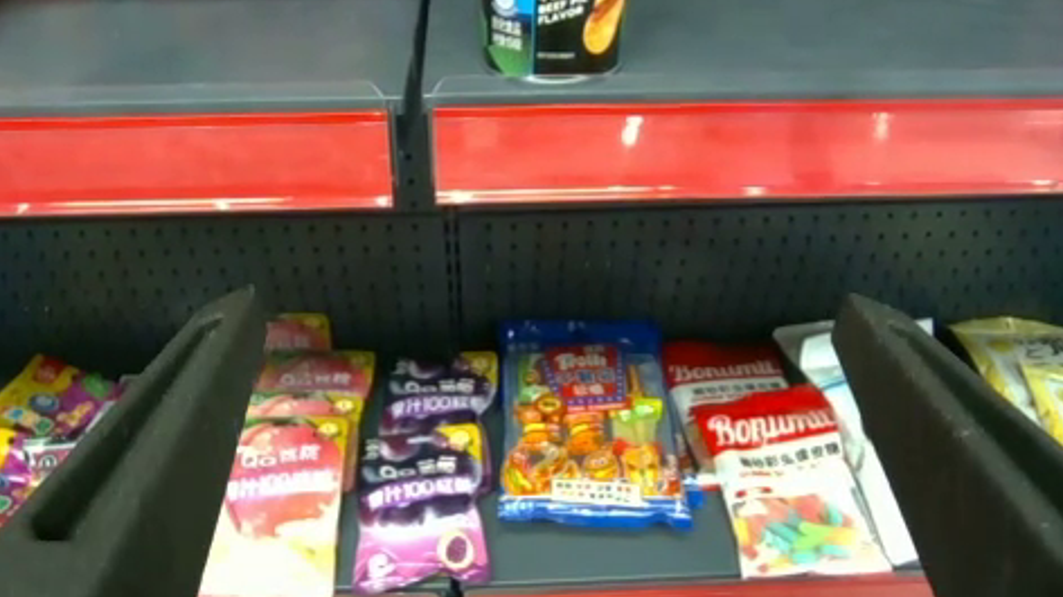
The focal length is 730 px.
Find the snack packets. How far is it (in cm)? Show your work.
Pixel: (582, 422)
Edges: (506, 423), (673, 425)
Apparent size = sqrt((673 - 506)**2 + (425 - 423)**2) = 167 px
Real size ~ 15.2 cm
Depth = focal length * real size / apparent size = 730 * 15.2 / 167 = 66.4 cm
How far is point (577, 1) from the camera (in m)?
0.29
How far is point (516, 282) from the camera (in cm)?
73.7
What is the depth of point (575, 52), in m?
0.31
